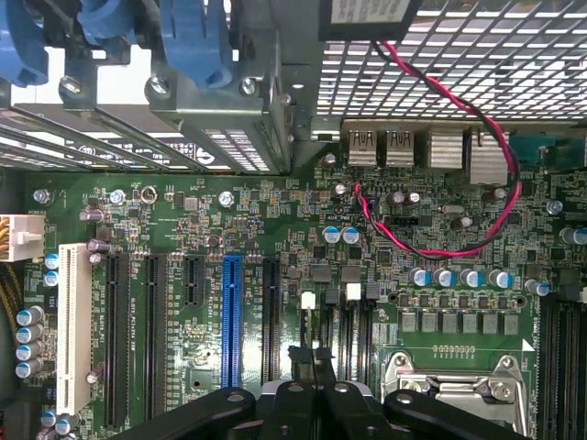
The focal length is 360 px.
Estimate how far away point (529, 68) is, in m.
0.101
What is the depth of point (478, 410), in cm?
18.0
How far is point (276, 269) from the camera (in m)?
0.180
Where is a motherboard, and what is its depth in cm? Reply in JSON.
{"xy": [203, 275], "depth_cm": 18.8}
